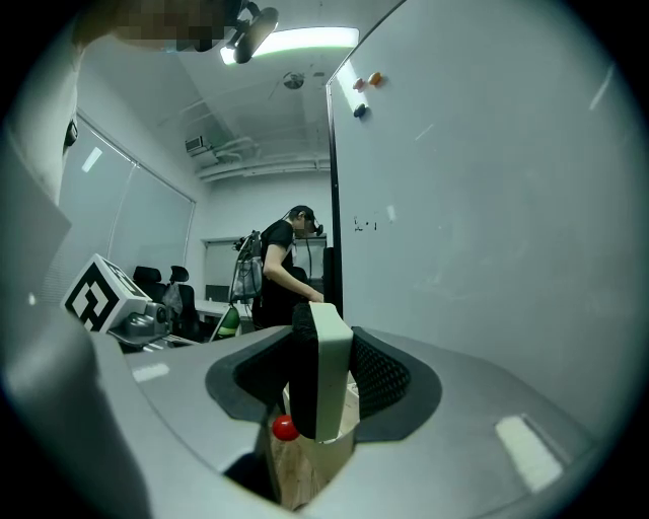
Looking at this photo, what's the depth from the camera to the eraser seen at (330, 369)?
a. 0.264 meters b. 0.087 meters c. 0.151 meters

b

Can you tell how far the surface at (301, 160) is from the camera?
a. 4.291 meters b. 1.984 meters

b

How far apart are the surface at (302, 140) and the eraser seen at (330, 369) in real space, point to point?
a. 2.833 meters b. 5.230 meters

a

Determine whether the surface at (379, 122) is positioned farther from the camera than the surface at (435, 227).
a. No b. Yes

b

